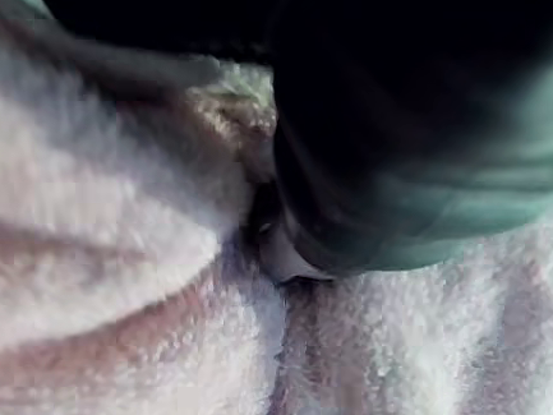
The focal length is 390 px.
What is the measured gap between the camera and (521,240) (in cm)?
9.2

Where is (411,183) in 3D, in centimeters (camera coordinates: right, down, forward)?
(2.1, -0.4, 6.1)

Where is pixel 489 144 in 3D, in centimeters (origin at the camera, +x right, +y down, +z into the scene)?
(2.9, -0.8, 5.3)

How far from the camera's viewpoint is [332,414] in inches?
3.20

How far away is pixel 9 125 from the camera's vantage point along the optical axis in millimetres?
75

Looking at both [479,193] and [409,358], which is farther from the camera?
[409,358]

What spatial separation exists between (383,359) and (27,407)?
0.070 m

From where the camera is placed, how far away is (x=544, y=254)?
0.094 meters

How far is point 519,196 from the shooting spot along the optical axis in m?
0.063

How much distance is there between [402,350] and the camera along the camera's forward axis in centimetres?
8.2

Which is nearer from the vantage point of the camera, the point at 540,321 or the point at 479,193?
the point at 479,193

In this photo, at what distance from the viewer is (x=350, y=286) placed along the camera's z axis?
0.081m

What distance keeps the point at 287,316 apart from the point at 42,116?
6.3 centimetres

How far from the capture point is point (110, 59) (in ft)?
0.266

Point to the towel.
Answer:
(128, 360)

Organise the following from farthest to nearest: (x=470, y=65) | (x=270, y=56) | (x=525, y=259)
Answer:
(x=525, y=259) > (x=270, y=56) > (x=470, y=65)

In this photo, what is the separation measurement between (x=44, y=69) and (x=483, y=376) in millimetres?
118

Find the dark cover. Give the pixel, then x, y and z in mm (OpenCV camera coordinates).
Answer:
[433, 105], at (21, -13, 52)
